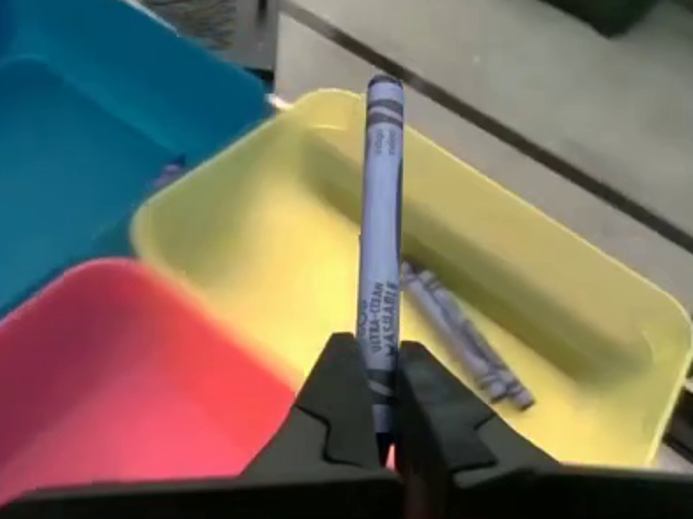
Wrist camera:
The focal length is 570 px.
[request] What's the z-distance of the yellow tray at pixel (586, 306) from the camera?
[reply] Approximately 26 centimetres
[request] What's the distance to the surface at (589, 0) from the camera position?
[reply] Approximately 223 centimetres
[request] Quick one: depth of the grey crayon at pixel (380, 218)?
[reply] Approximately 11 centimetres
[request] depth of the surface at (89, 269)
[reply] Approximately 18 centimetres
